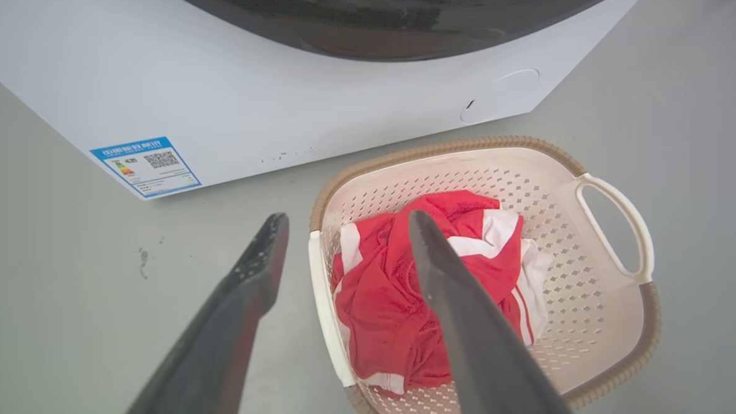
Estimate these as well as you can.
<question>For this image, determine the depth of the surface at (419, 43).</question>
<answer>Around 233 millimeters.</answer>
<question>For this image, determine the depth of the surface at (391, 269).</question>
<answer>Around 351 millimeters.</answer>
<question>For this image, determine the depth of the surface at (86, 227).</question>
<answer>Around 388 millimeters.</answer>
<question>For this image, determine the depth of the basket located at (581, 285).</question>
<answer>Around 346 millimeters.</answer>
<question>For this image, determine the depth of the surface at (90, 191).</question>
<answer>Around 407 millimeters.</answer>
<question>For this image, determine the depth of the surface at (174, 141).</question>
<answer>Around 299 millimeters.</answer>
